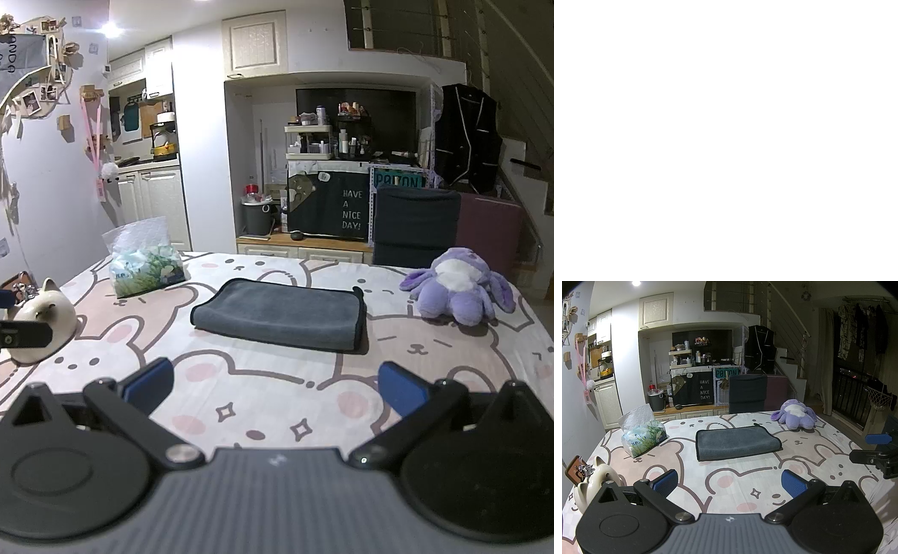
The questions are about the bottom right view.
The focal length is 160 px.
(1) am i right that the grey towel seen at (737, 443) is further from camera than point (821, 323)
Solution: No.
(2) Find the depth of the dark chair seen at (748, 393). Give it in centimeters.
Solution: Around 145.0 centimeters.
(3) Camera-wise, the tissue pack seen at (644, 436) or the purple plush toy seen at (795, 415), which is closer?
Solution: The tissue pack.
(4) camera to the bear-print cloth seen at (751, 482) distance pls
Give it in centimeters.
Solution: Around 43.3 centimeters.
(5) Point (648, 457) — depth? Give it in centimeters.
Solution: Around 52.2 centimeters.
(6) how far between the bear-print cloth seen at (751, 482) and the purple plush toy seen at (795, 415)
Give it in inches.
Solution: Around 16.5 inches.
